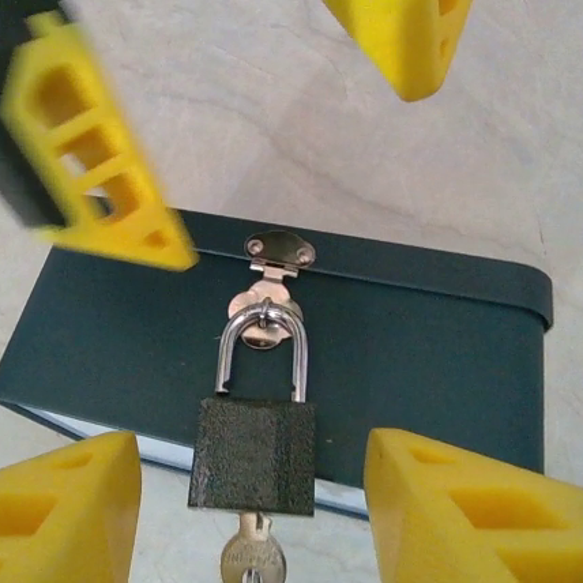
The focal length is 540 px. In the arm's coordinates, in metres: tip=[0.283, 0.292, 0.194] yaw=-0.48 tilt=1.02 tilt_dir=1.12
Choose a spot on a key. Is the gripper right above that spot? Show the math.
Key: at (252, 559)
Spot straight below the gripper: (259, 498)
Offset right in the picture ≈ -0.002 m
Offset up in the picture ≈ -0.013 m
Picture right, in the arm's axes = (cos(yaw), sin(yaw)) = (cos(-0.48), sin(-0.48)) = (0.887, -0.462)
Picture up, in the arm's axes = (-sin(yaw), cos(yaw)) = (0.462, 0.887)
Move = offset right × picture right + offset up × picture up = -0.002 × (0.887, -0.462) + (-0.013) × (0.462, 0.887) = (-0.008, -0.011) m
Target = tip + move = (0.283, 0.292) + (-0.008, -0.011) = (0.275, 0.281) m
Distance to move = √((-0.008)² + (-0.011)²) = 0.014 m
Lined up (within 0.02 m)? 0.014 < 0.02, so yes
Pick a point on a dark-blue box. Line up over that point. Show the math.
Dark-blue box: at (413, 352)
Spot straight below the gripper: (259, 498)
Offset right in the picture ≈ 0.045 m
Offset up in the picture ≈ 0.041 m
Picture right, in the arm's axes = (cos(yaw), sin(yaw)) = (cos(-0.48), sin(-0.48)) = (0.887, -0.462)
Picture up, in the arm's axes = (-sin(yaw), cos(yaw)) = (0.462, 0.887)
Move = offset right × picture right + offset up × picture up = 0.045 × (0.887, -0.462) + 0.041 × (0.462, 0.887) = (0.059, 0.016) m
Target = tip + move = (0.283, 0.292) + (0.059, 0.016) = (0.342, 0.308) m
Distance to move = √(0.059² + 0.016²) = 0.061 m
Lined up already (within 0.02 m)? 0.061 ≥ 0.02, so no
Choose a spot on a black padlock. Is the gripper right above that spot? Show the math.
Black padlock: at (252, 454)
Spot straight below the gripper: (259, 498)
Offset right in the picture ≈ -0.002 m
Offset up in the picture ≈ 0.011 m
Picture right, in the arm's axes = (cos(yaw), sin(yaw)) = (cos(-0.48), sin(-0.48)) = (0.887, -0.462)
Picture up, in the arm's axes = (-sin(yaw), cos(yaw)) = (0.462, 0.887)
Move = offset right × picture right + offset up × picture up = -0.002 × (0.887, -0.462) + 0.011 × (0.462, 0.887) = (0.003, 0.011) m
Target = tip + move = (0.283, 0.292) + (0.003, 0.011) = (0.286, 0.303) m
Distance to move = √(0.003² + 0.011²) = 0.011 m
Lined up (within 0.02 m)? 0.011 < 0.02, so yes
